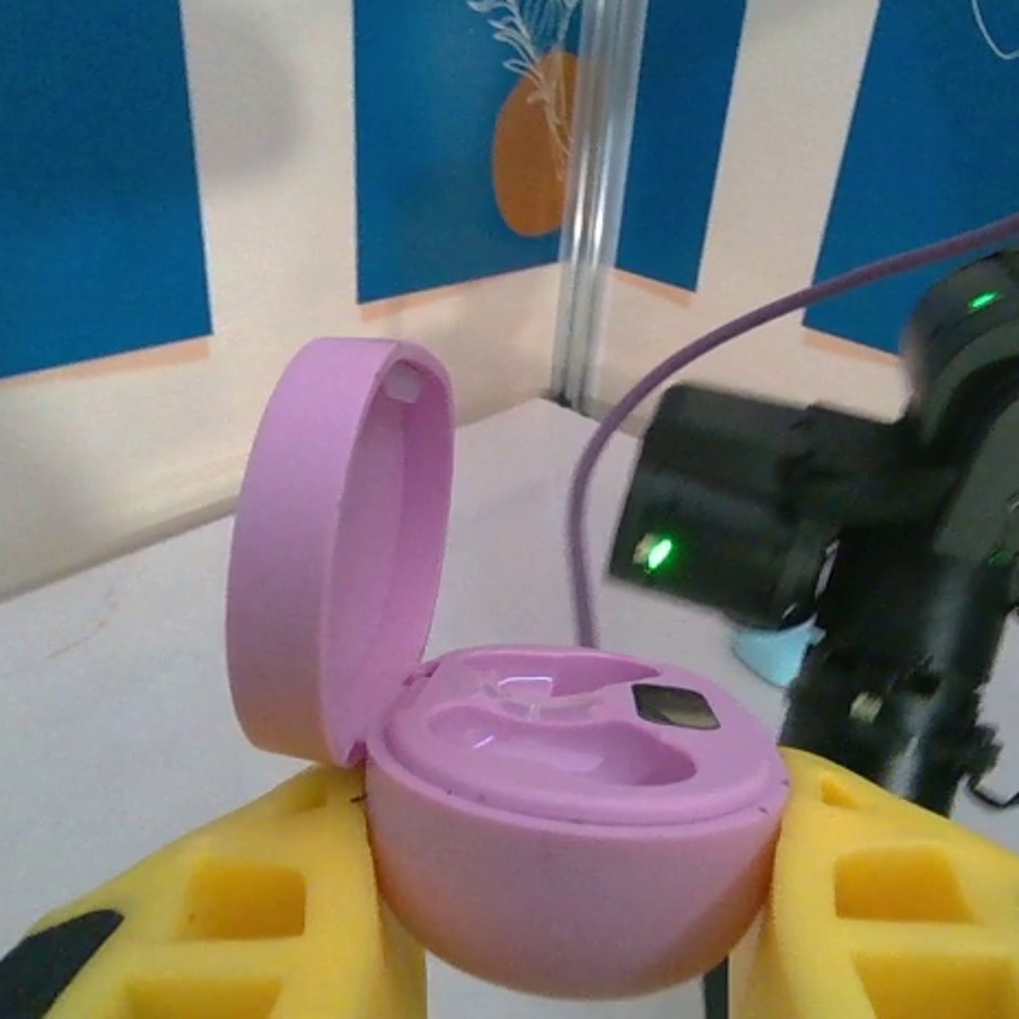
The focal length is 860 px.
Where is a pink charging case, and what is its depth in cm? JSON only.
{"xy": [577, 805], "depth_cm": 6.4}
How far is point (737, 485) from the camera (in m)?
0.262
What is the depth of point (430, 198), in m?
0.707
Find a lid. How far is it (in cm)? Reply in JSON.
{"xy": [325, 476], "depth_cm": 6.3}
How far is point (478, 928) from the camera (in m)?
0.066
